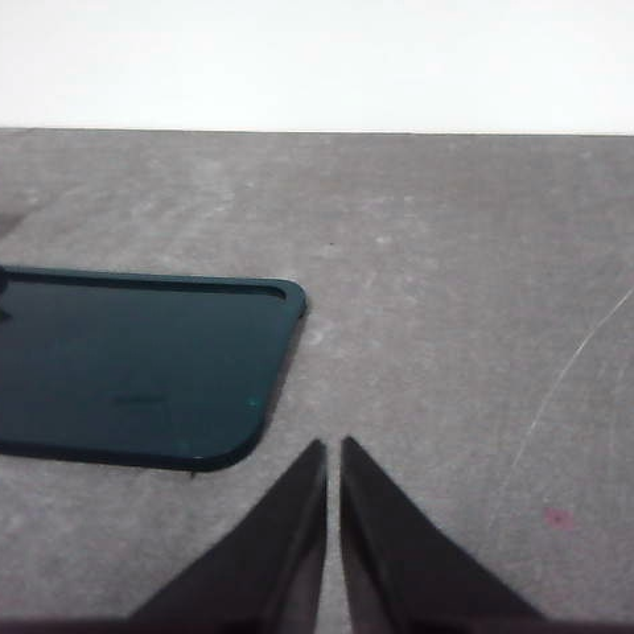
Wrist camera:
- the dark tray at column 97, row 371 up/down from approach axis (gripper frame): Down 7.8 cm.
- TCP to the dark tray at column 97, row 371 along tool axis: 19.6 cm.
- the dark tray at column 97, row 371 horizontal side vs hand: Left.
